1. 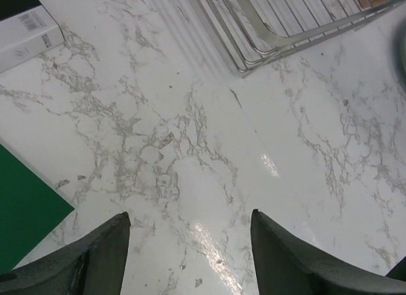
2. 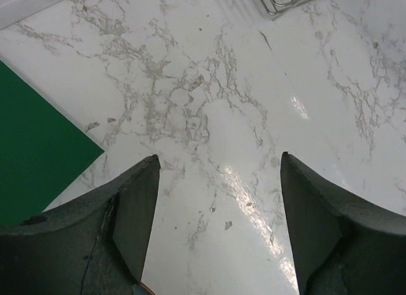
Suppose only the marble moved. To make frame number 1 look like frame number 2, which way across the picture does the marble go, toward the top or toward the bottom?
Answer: toward the top
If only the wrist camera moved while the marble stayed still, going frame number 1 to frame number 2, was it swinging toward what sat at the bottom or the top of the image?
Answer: the bottom
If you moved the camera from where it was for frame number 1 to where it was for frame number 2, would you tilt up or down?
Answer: down
